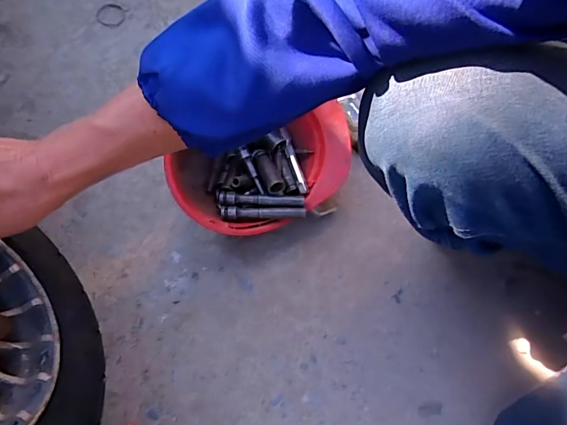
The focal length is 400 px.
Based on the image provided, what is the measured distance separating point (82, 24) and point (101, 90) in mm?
191

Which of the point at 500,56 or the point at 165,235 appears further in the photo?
the point at 165,235

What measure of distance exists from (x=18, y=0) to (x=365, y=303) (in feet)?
3.27

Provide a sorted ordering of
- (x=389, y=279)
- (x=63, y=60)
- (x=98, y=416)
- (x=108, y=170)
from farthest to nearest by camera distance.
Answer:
(x=63, y=60) → (x=389, y=279) → (x=98, y=416) → (x=108, y=170)

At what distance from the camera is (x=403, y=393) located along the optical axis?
56.8 cm

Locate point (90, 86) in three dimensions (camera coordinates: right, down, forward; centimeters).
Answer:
(-39.1, -25.5, 78.6)

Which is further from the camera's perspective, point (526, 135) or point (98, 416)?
point (98, 416)

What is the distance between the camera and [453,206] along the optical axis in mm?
290

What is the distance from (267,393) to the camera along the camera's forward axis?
0.57 m

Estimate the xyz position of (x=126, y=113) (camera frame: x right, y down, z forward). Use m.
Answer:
(-0.116, -0.073, 0.287)

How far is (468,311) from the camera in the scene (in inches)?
23.88

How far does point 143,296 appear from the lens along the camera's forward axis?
62.6 cm

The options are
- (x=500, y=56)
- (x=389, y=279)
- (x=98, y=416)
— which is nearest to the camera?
(x=500, y=56)

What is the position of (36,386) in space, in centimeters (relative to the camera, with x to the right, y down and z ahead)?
(-21.0, 14.8, 32.7)

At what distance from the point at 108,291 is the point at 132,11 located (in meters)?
0.61

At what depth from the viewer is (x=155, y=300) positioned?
2.043 feet

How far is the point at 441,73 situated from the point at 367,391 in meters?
0.46

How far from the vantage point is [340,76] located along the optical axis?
0.927 ft

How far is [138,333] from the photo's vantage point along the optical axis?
1.974 ft

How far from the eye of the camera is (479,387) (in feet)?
1.88

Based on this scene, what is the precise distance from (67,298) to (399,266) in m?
0.47

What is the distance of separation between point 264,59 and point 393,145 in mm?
105

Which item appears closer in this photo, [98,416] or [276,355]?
[98,416]
